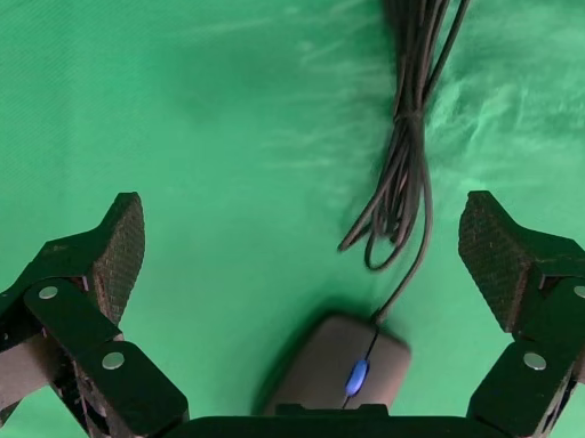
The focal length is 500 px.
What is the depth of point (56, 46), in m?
0.212
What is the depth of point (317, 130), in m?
0.228
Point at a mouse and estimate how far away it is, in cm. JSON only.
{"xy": [344, 365], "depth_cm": 25.7}
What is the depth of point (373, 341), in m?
0.255
